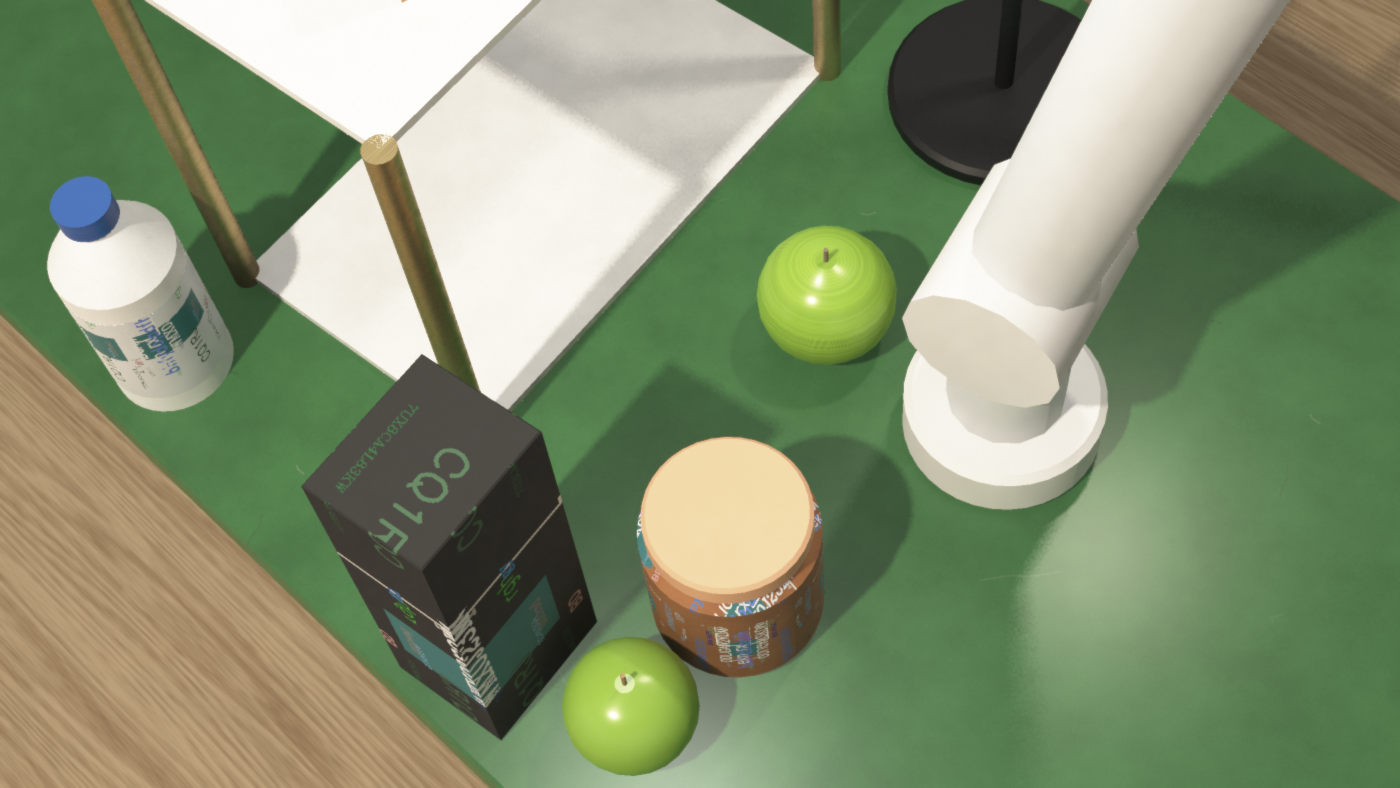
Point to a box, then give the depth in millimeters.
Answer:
[457, 543], 804 millimeters

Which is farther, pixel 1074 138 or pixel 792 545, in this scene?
pixel 792 545

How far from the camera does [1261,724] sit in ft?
3.106

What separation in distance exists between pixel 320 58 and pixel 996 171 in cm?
31.2

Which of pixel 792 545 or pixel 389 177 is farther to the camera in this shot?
pixel 792 545

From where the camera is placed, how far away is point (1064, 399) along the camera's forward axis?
0.991 meters

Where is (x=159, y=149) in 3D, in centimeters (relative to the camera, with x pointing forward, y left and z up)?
(116.0, 31.8, 14.4)

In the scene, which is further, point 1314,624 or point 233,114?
point 233,114

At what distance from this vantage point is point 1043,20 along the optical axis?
3.756 feet

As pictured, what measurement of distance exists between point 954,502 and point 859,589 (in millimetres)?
69

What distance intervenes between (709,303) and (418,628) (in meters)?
0.284

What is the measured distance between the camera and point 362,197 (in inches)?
44.36

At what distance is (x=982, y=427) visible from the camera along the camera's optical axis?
983 mm

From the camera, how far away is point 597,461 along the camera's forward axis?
1.040m

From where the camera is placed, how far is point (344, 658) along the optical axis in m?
1.819

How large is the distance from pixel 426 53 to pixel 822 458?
0.317 meters

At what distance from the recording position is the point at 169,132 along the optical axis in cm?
98.1

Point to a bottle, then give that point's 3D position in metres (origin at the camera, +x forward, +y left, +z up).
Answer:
[137,297], at (0.981, 0.280, 0.048)

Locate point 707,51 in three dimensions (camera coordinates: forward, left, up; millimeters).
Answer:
(1161, -4, 202)
